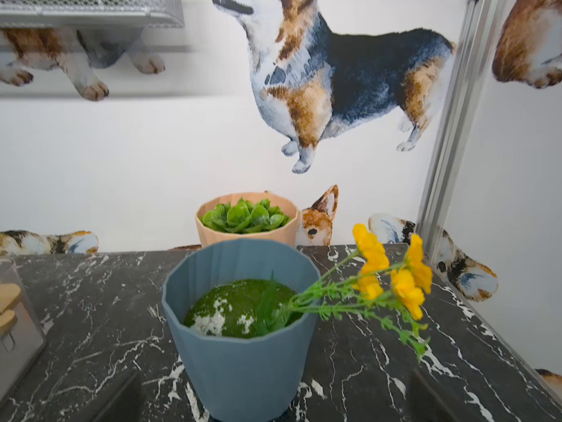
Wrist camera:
Find the depth of the spot at [485, 255]. Report lengths in m. Reply in plain English. Answer: Somewhere near 0.432 m.
If you measured from the camera, how much farther would the spot at [25, 246] be than the blue pot seen at [241, 346]? Report lengths in m. Reply in plain English. Answer: Roughly 0.343 m.
Where along the depth axis is the spot at [324, 223], counting from the camera? Report lengths in m. Reply in plain English. Answer: Roughly 0.567 m from the viewpoint.
Let me know the depth of the spot at [43, 302]. Report lengths in m. Reply in plain English. Answer: 0.385 m or so.
What depth does the camera see the spot at [67, 407] at? Report lengths in m. Reply in plain English. Answer: Close to 0.258 m.
What's the z-distance of the spot at [240, 312] from the camera? Report lengths in m. Reply in plain English. Answer: Somewhere near 0.267 m.
